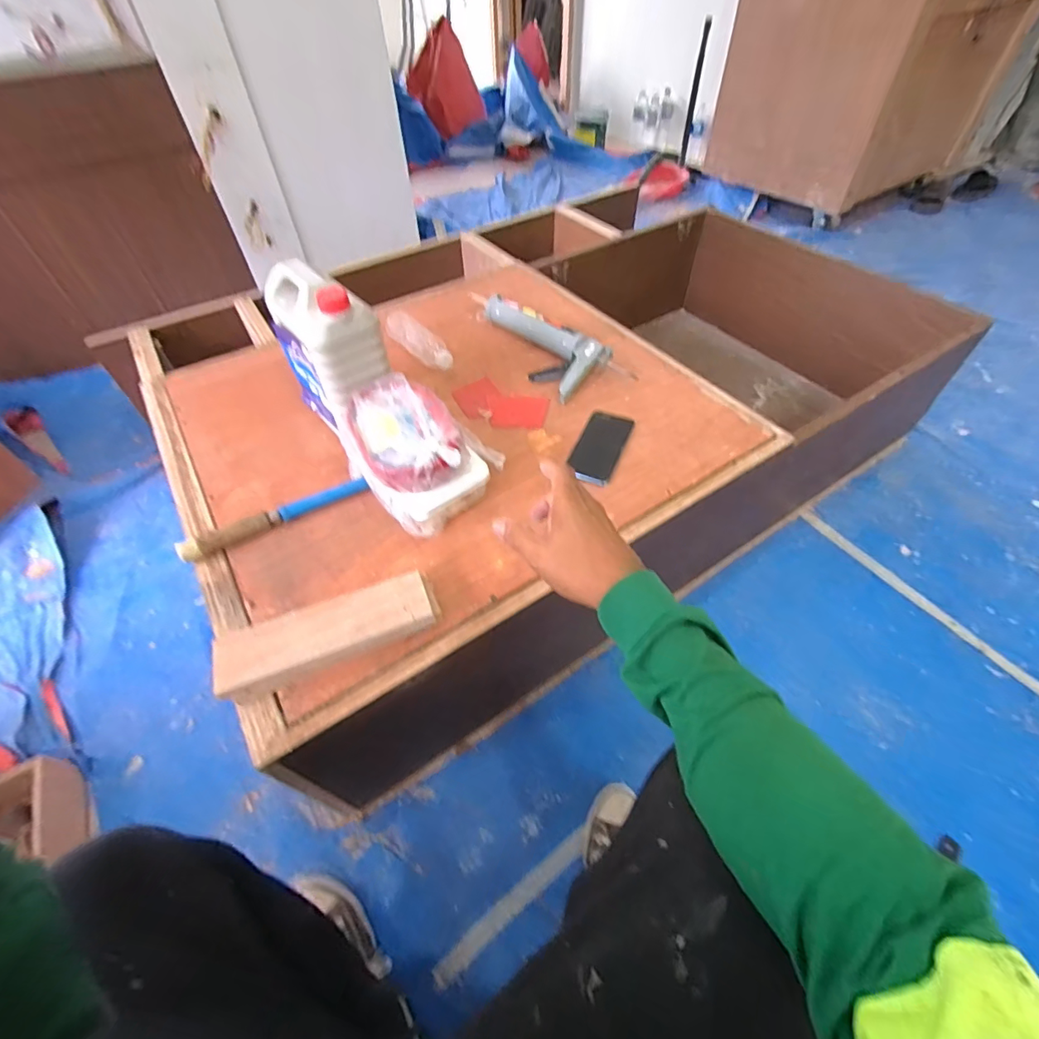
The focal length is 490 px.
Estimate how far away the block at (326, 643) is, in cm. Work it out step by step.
Edges: (212, 677), (436, 602)
Real size across the line of sight ≈ 27.6 cm
Size in the image = √((436 − 212)² + (677 − 602)²) = 236 px
Distance = focal length × real size ÷ size in the image = 490 × 27.6 ÷ 236 = 57.3 cm
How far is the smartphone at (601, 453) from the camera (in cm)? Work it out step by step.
Edges: (616, 415), (582, 481)
Real size across the line of sight ≈ 11.9 cm
Size in the image = √((616 − 582)² + (481 − 415)²) = 74 px
Distance = focal length × real size ÷ size in the image = 490 × 11.9 ÷ 74 = 78.8 cm
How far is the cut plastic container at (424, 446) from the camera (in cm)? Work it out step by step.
Edges: (367, 387), (459, 513)
Real size across the line of sight ≈ 22.4 cm
Size in the image = √((459 − 367)² + (513 − 387)²) = 156 px
Distance = focal length × real size ÷ size in the image = 490 × 22.4 ÷ 156 = 70.4 cm
